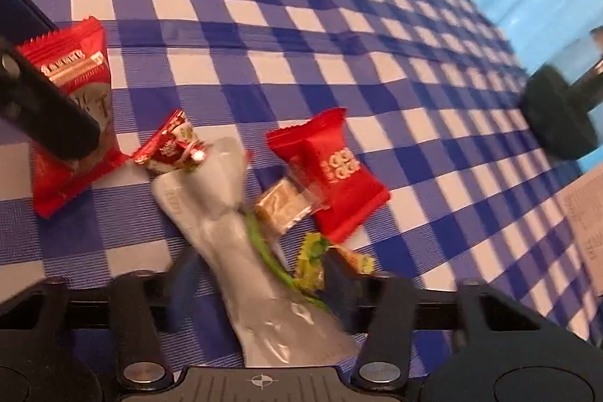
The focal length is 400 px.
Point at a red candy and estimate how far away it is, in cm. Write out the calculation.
Location: (314, 145)
Edges: (304, 123), (363, 221)
Apparent span = √((363 - 304)² + (221 - 123)²) = 114 px
Real span ≈ 5.8 cm
Distance = focal length · real span / apparent span = 400 · 5.8 / 114 = 20.4 cm
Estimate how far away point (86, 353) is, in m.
0.115
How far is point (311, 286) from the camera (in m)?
0.170
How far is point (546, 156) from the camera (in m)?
0.384
